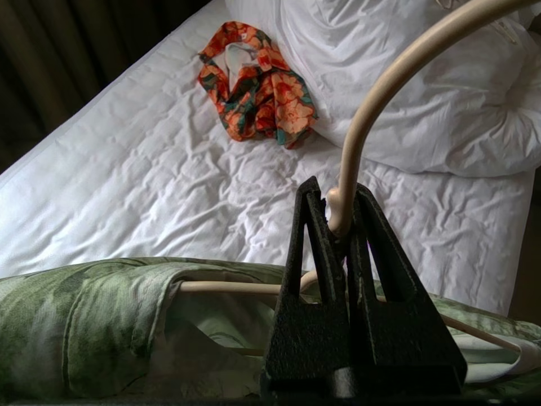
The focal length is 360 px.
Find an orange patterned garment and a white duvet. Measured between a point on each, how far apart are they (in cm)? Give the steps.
Orange patterned garment: at (262, 100), depth ≈ 90.6 cm
White duvet: at (139, 185), depth ≈ 85.1 cm
Offset in the image plane ≈ 35.5 cm
Depth offset = 90.6 − 85.1 = 5.5 cm
Straight-line distance = √(offset in the image plane² + depth offset²) = √(35.5² + 5.5²) = 35.9 cm
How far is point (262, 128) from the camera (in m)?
0.922
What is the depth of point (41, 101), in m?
1.450
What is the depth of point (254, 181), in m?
0.896
